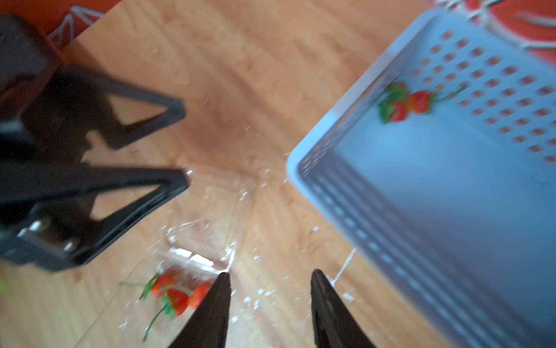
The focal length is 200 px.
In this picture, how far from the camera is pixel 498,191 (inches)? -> Roughly 8.8 inches.
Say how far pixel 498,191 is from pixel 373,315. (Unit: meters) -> ~0.187 meters
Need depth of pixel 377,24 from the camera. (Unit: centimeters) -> Roughly 29.2 centimeters from the viewpoint.
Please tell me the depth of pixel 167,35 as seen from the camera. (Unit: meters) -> I'd say 0.322 meters.
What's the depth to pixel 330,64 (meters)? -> It's 0.282 meters away.
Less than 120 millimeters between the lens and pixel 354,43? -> no
